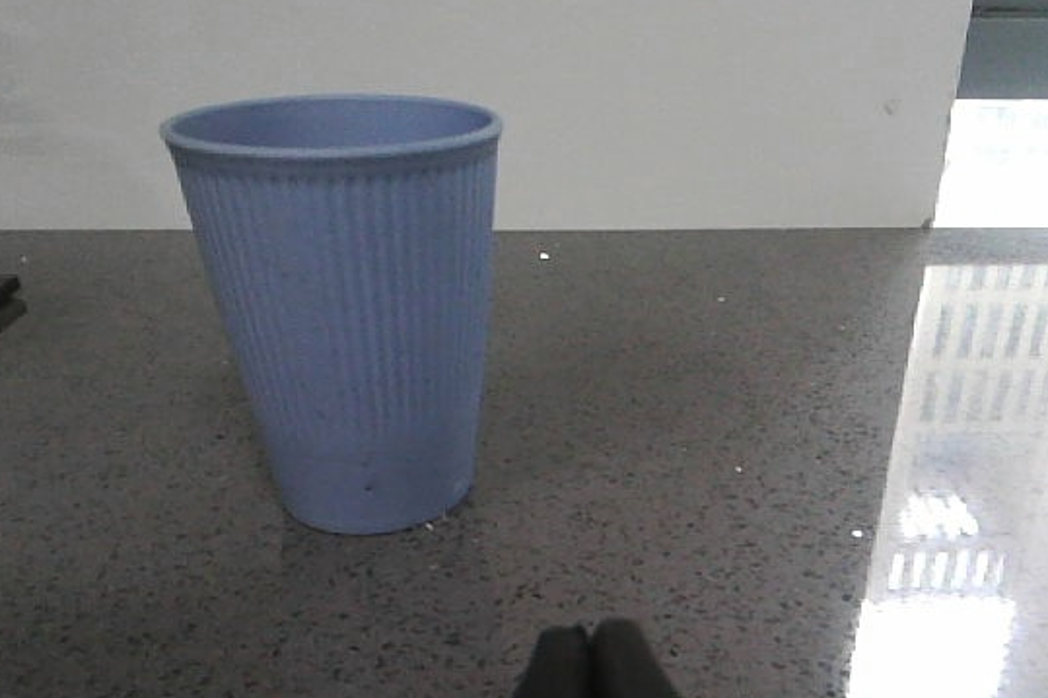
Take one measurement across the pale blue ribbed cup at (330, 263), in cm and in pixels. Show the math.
Actual size ≈ 12.3 cm
Opposite edges: (330, 96), (330, 531)
Size in the image = 531 − 96 = 435 px
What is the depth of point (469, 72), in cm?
50.4
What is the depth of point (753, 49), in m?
0.50
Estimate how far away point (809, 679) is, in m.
0.22
